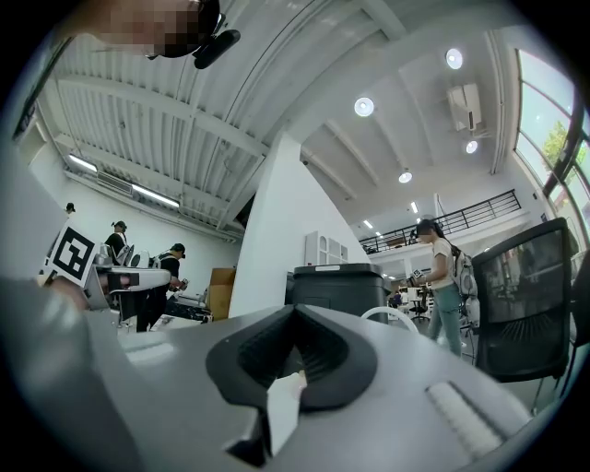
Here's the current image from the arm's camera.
- So which is further, point x=187, y=245 or point x=298, y=208? Answer in JSON.
- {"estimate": "point x=187, y=245"}
- Give me the range from the camera to point x=295, y=169. (in m) Answer in JSON.
- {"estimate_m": 1.16}
- Next, the distance between point x=241, y=305 and point x=365, y=231. (in m) Answer in JSON.
- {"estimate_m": 7.72}
- I need the actual distance from point x=172, y=216 to point x=289, y=123, not the on-screen one. (in m) Answer in JSON.
- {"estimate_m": 3.73}
